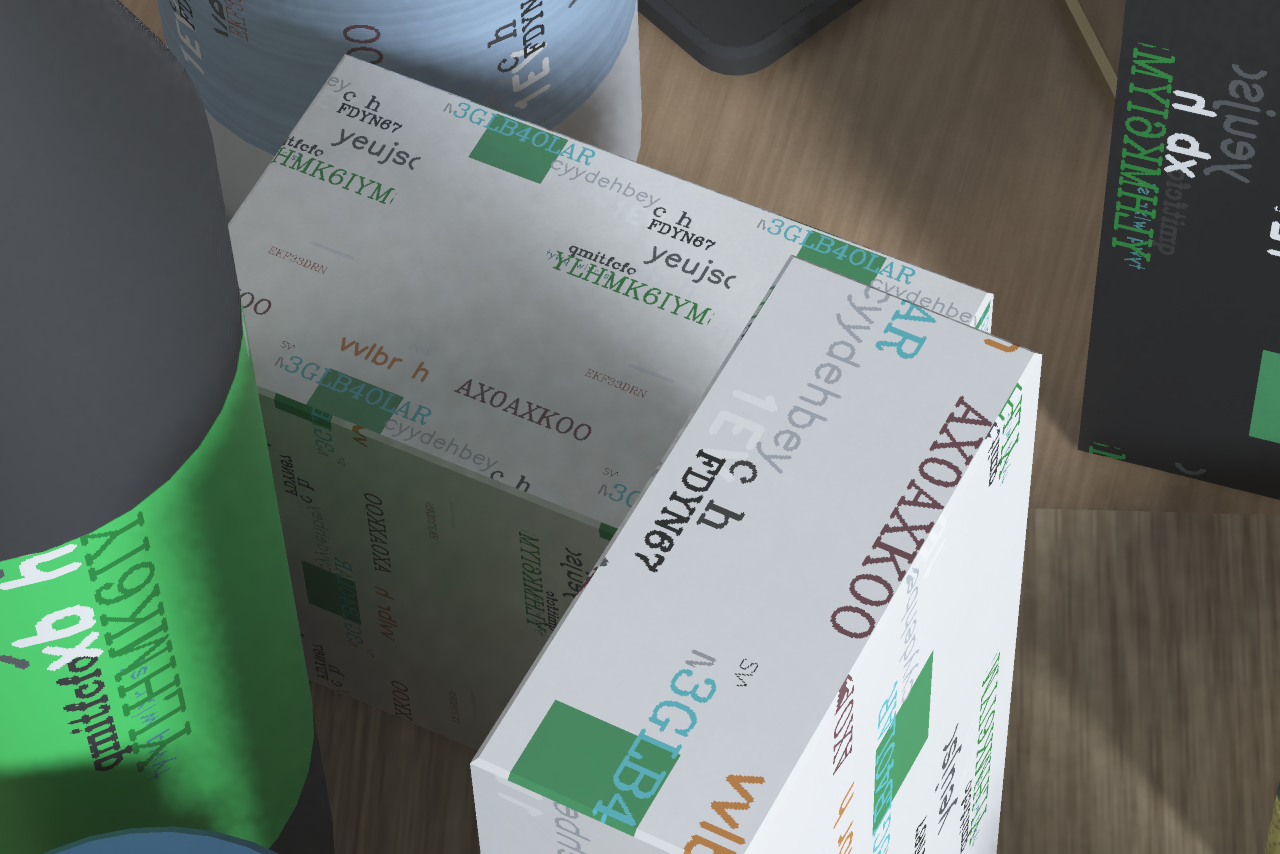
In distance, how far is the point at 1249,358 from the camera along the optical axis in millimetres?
709

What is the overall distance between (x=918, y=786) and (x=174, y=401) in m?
0.115

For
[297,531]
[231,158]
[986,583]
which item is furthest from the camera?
[231,158]

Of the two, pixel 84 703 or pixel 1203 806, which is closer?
pixel 84 703

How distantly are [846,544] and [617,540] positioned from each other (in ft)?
0.095

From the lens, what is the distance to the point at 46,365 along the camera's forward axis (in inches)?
20.90

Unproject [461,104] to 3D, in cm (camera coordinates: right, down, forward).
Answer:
(-3.0, -5.4, 68.3)

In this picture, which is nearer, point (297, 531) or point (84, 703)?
point (84, 703)

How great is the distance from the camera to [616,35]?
2.448 feet

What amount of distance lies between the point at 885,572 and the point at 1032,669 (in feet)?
0.685

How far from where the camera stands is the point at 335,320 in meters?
0.658

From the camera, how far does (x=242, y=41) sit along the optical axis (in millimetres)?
717

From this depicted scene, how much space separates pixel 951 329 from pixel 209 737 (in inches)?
5.74

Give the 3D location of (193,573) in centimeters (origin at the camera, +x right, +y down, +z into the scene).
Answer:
(-6.4, 2.1, 58.7)

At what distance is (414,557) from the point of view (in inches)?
26.36

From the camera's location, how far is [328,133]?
680 mm

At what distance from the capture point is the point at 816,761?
507 mm

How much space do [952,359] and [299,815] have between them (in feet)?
0.582

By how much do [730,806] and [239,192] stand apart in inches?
11.37

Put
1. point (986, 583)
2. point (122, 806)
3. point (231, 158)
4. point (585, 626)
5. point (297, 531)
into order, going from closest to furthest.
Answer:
point (585, 626) < point (986, 583) < point (122, 806) < point (297, 531) < point (231, 158)

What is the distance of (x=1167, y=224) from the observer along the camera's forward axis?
2.252 feet

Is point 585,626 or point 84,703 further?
point 84,703

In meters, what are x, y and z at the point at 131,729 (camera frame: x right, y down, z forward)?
(-0.075, 0.044, 0.603)
